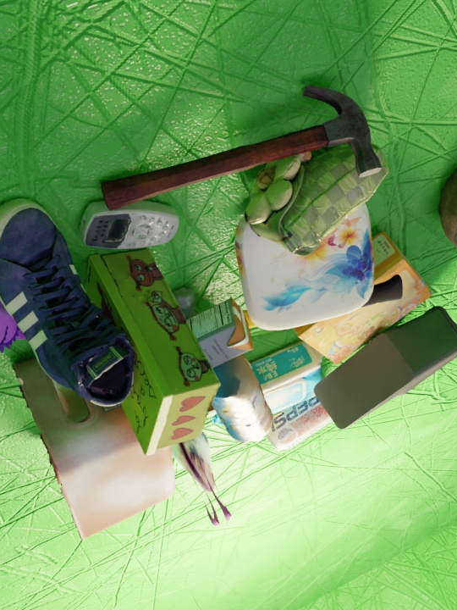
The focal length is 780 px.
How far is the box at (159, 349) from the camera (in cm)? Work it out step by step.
Edges: (117, 253), (188, 440)
Real size across the view ≈ 23.8 cm
Size in pixels = √((188 − 117)² + (440 − 253)²) = 200 px
Depth = focal length × real size ÷ size in pixels = 780 × 23.8 ÷ 200 = 92.8 cm
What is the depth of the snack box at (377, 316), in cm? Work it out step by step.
Edges: (305, 343), (408, 262)
Real size across the view ≈ 20.4 cm
Size in pixels = √((408 − 305)² + (343 − 262)²) = 131 px
Depth = focal length × real size ÷ size in pixels = 780 × 20.4 ÷ 131 = 121.5 cm
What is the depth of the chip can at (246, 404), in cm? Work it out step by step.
Edges: (223, 363), (259, 441)
Real size across the view ≈ 12.5 cm
Size in pixels = √((259 − 223)² + (441 − 363)²) = 86 px
Depth = focal length × real size ÷ size in pixels = 780 × 12.5 ÷ 86 = 113.4 cm
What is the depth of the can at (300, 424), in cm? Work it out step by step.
Edges: (269, 440), (324, 408)
Real size across the view ≈ 11.9 cm
Size in pixels = √((324 − 269)² + (440 − 408)²) = 64 px
Depth = focal length × real size ÷ size in pixels = 780 × 11.9 ÷ 64 = 145.0 cm
